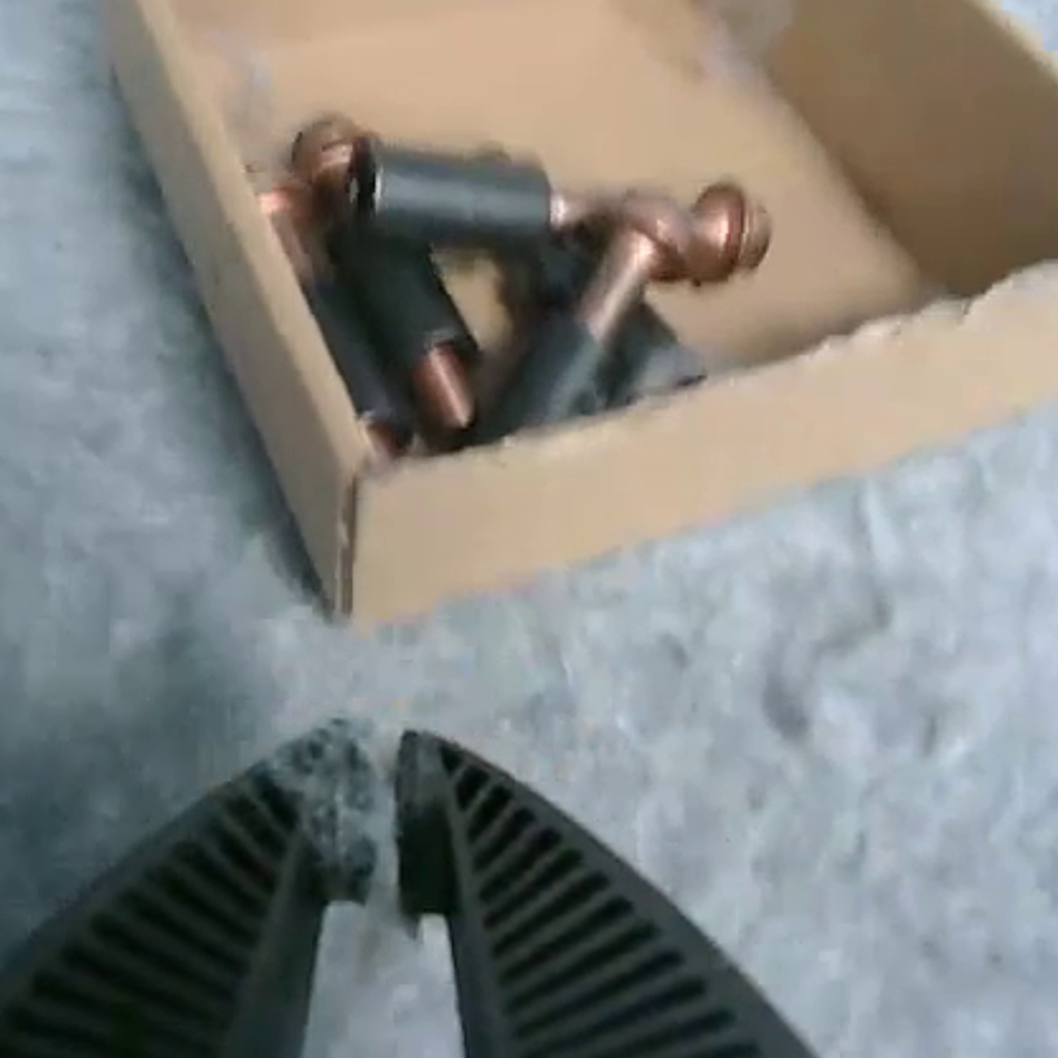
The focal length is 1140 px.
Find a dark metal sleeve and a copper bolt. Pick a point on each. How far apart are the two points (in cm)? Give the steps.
Dark metal sleeve: at (424, 196), depth: about 20.0 cm
Copper bolt: at (714, 239), depth: about 22.3 cm
Difference across the image: about 5.6 cm
Depth difference = 22.3 - 20.0 = 2.3 cm
Straight-line distance = sqrt(difference across the image^2 + depth difference^2) = sqrt(5.6^2 + 2.3^2) = 6.1 cm
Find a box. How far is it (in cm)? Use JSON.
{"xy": [927, 163], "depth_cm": 23.8}
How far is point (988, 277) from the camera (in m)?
0.231
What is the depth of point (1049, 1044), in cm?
16.5
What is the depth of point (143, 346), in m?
0.217
